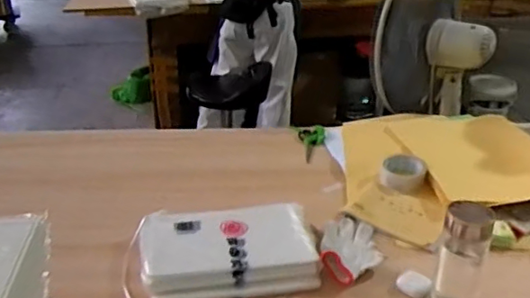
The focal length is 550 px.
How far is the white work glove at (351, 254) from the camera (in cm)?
105.4
